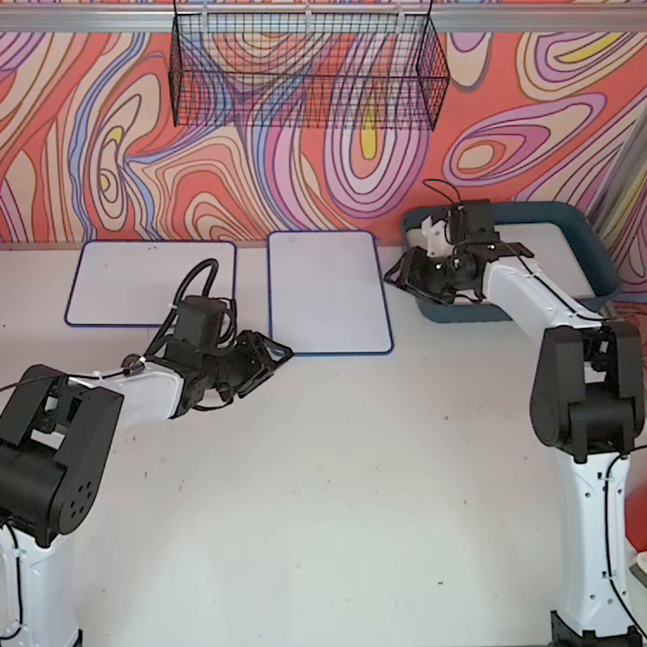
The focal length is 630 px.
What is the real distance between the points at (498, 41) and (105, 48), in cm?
60.0
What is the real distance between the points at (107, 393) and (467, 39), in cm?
78.0
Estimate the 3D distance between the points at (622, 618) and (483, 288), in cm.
39.2
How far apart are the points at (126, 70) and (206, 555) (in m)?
0.736
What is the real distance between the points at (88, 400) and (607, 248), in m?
1.056
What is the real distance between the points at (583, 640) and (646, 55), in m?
0.840
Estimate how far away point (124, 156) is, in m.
1.117
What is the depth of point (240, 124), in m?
1.078
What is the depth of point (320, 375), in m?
1.047
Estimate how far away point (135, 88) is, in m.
1.019
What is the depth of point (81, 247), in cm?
122.6
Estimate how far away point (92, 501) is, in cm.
56.4
